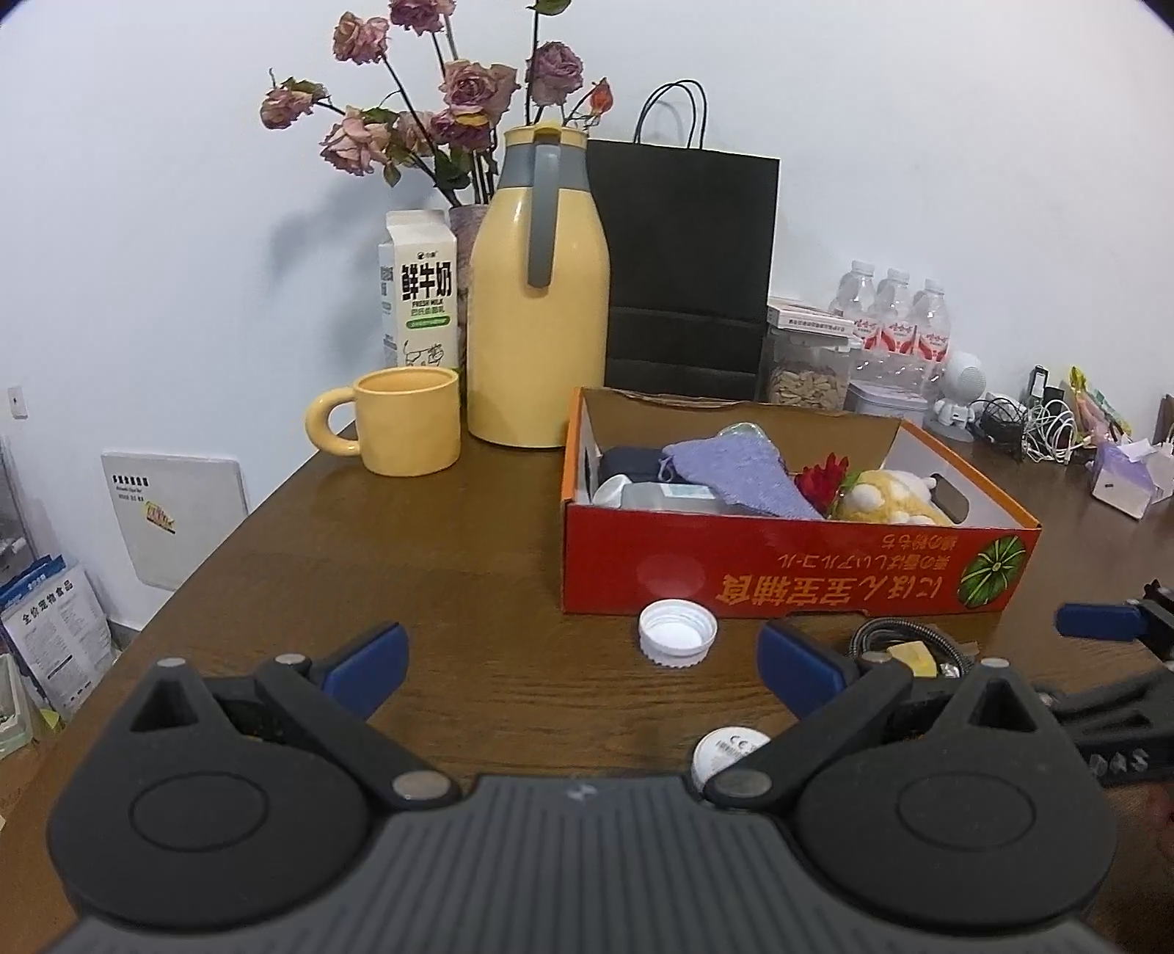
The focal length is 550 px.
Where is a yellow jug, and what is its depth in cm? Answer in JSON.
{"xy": [537, 293], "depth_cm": 46.1}
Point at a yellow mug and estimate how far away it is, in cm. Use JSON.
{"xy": [400, 418], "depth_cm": 43.5}
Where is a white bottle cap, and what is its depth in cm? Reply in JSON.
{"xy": [676, 632], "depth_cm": 27.2}
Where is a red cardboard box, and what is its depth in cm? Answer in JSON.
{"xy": [793, 579], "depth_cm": 29.1}
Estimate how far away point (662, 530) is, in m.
0.278
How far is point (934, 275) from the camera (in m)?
0.658
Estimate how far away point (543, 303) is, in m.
0.466
